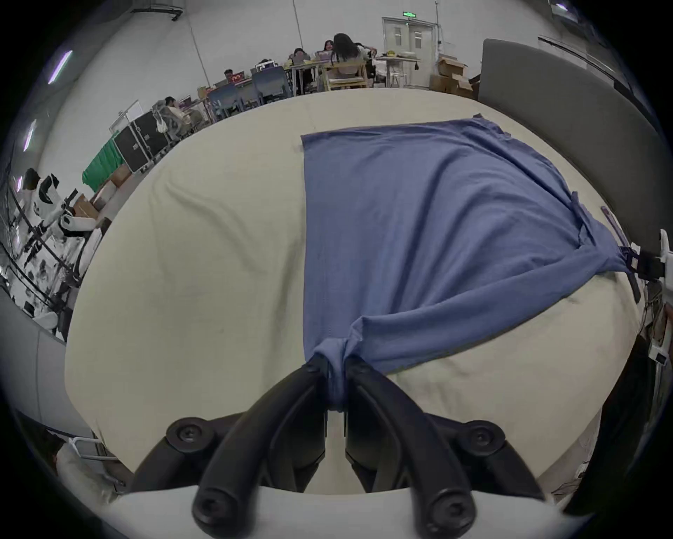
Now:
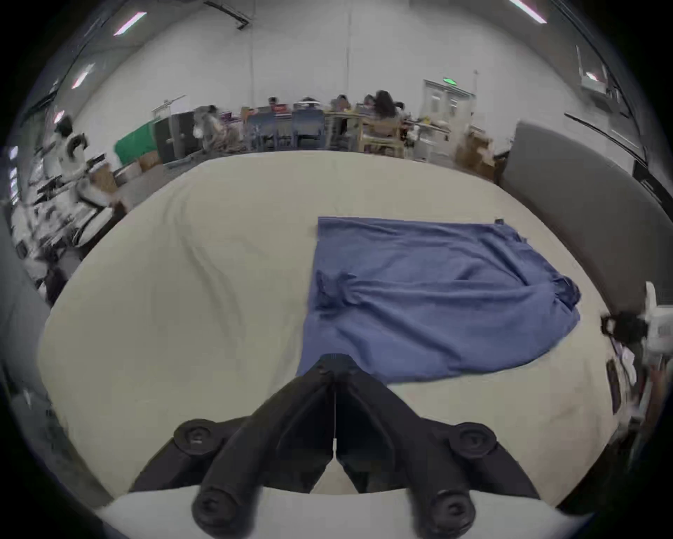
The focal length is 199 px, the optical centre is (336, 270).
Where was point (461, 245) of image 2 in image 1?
[444, 137]
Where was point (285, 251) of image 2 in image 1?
[276, 167]
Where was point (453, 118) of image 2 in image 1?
[420, 49]
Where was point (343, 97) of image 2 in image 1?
[300, 50]
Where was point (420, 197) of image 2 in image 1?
[397, 110]
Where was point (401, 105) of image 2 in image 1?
[362, 45]
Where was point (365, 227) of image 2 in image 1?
[347, 134]
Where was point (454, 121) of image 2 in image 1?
[421, 52]
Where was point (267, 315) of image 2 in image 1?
[270, 212]
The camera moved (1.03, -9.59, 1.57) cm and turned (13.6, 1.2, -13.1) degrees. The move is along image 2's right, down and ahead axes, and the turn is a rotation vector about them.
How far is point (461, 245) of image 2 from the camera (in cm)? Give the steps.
In image 1: (444, 137)
Lens distortion: too large to triangulate
Estimated depth ≈ 39.0 cm
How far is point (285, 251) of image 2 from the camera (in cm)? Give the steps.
In image 1: (276, 167)
Lens distortion: too large to triangulate
Estimated depth ≈ 34.8 cm
